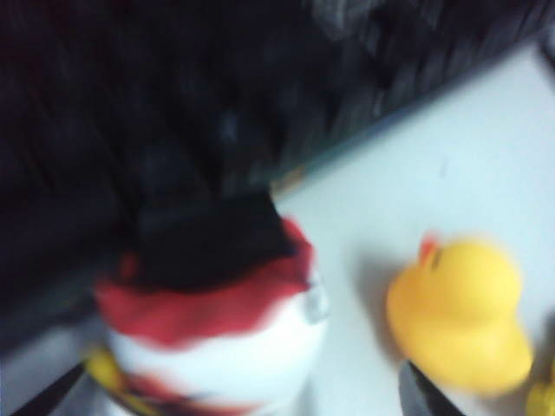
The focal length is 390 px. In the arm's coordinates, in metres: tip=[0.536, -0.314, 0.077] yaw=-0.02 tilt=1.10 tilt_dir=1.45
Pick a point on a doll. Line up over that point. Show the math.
Doll: pixel (218, 347)
Spot straight below the gripper: (246, 366)
Offset right in the picture ≈ -0.007 m
Offset up in the picture ≈ 0.002 m
Picture right, in the arm's axes = (cos(yaw), sin(yaw)) = (cos(-0.02), sin(-0.02)) = (1.000, -0.020)
Picture up, in the arm's axes = (-sin(yaw), cos(yaw)) = (0.020, 1.000)
Move = offset right × picture right + offset up × picture up = -0.007 × (1.000, -0.020) + 0.002 × (0.020, 1.000) = (-0.007, 0.002) m
Goal = tip + move = (0.536, -0.314) + (-0.007, 0.002) = (0.529, -0.312) m
Length of the move = √((-0.007)² + 0.002²) = 0.007 m
Already lined up (within 0.02 m)? 0.007 < 0.02, so yes
